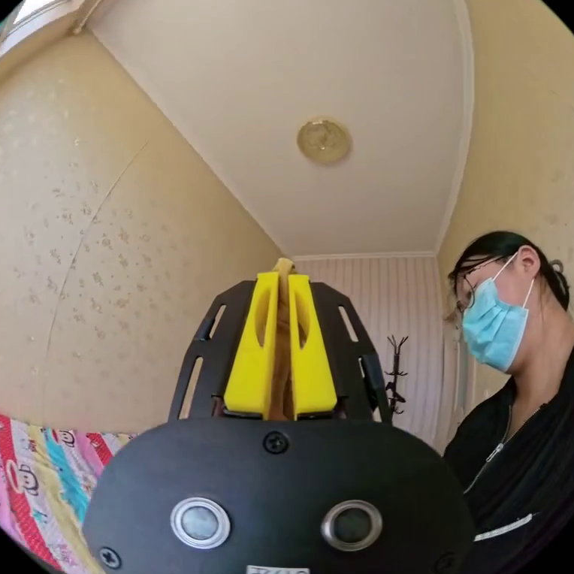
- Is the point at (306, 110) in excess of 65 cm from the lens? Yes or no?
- Yes.
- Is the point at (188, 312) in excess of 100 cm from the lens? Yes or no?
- Yes.
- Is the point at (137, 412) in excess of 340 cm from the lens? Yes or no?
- No.
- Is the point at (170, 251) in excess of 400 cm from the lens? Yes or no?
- No.
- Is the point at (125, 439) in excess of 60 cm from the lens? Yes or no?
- Yes.
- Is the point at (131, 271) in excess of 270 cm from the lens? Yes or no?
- No.
